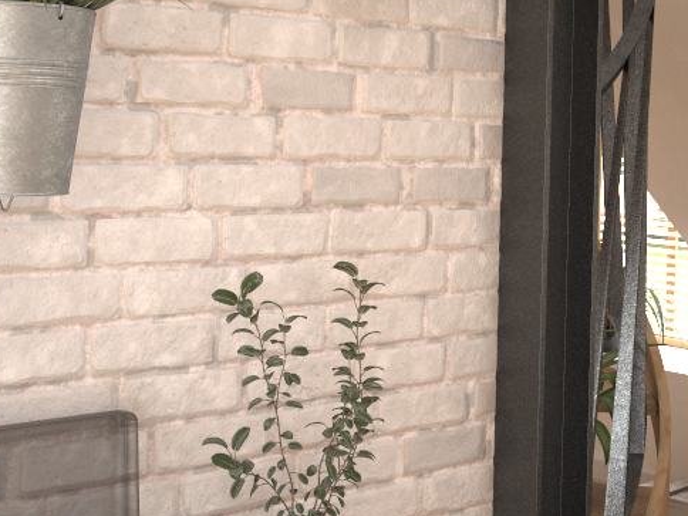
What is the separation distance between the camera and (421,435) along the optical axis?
6.74 feet

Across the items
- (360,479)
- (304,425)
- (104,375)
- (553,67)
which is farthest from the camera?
(553,67)

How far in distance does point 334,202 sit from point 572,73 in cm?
53

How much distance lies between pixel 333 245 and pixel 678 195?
3937mm

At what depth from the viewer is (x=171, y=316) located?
5.69ft

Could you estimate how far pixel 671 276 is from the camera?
23.0 feet

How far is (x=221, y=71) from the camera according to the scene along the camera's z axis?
1.74 metres

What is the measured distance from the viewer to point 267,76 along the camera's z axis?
1.79m

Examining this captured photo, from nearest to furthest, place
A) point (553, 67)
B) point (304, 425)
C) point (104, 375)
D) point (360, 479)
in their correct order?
point (104, 375) < point (360, 479) < point (304, 425) < point (553, 67)

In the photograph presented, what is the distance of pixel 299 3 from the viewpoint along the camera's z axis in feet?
5.96

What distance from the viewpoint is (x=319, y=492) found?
1.70 meters

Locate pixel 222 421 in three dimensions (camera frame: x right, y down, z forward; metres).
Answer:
(-0.17, 0.23, 1.80)

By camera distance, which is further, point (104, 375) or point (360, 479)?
point (360, 479)

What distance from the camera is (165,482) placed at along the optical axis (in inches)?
69.1

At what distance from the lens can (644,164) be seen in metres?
2.82

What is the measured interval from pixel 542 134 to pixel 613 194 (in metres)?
0.66

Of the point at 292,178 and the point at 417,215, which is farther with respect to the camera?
the point at 417,215

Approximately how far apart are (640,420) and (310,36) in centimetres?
153

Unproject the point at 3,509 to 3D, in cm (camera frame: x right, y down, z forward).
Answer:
(-42, 31, 159)

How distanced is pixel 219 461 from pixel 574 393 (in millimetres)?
756

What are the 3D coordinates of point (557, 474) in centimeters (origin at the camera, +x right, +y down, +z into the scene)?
(37, 37, 222)

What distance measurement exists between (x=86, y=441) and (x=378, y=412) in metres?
0.51

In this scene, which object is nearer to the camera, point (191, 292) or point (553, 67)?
point (191, 292)
